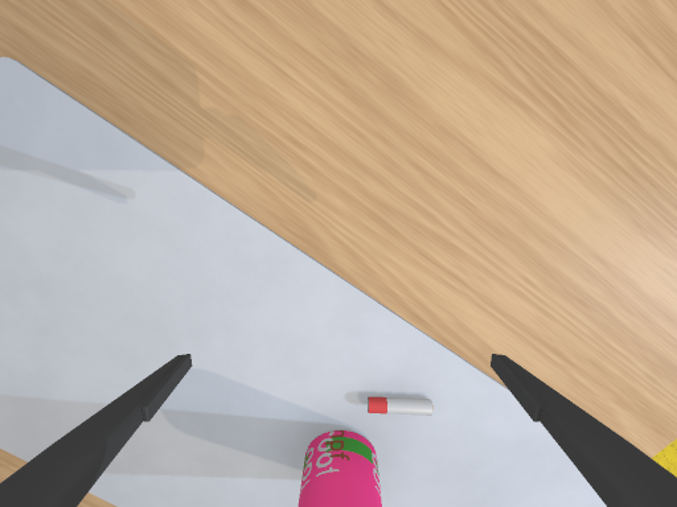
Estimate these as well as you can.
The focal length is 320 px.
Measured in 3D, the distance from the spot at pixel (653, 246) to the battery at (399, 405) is 7 inches.
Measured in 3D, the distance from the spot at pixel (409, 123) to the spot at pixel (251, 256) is 5 inches.
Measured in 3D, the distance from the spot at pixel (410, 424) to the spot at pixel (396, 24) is 10 inches.
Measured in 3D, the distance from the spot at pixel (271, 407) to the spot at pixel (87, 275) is 6 inches.
